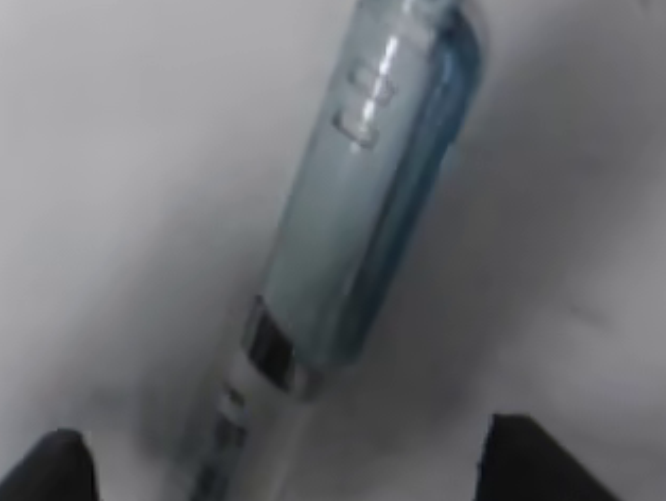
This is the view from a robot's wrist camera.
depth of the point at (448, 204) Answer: 127 millimetres.
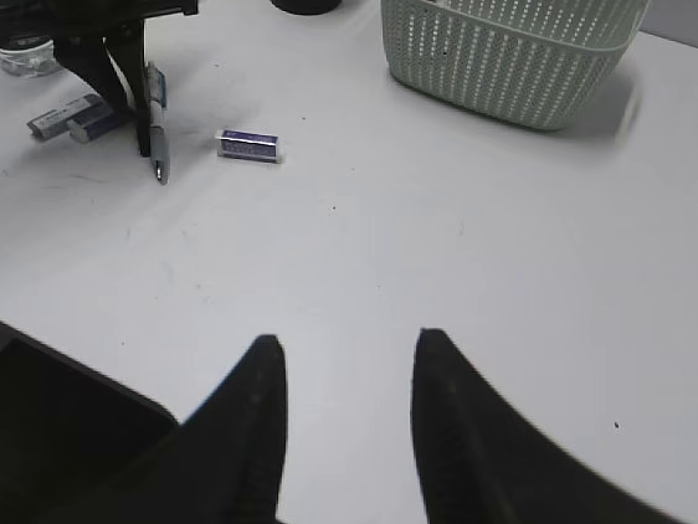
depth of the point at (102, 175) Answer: 454 millimetres.
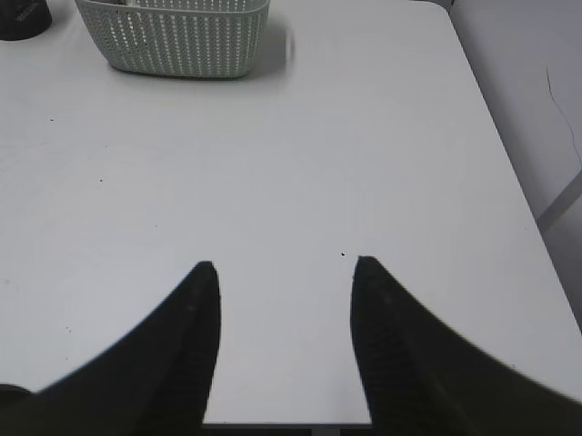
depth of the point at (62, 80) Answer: 503 millimetres.
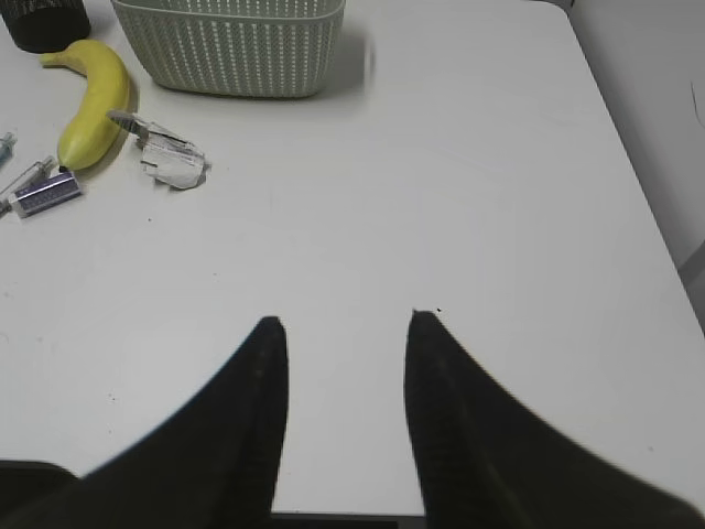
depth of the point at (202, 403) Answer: 82 millimetres.
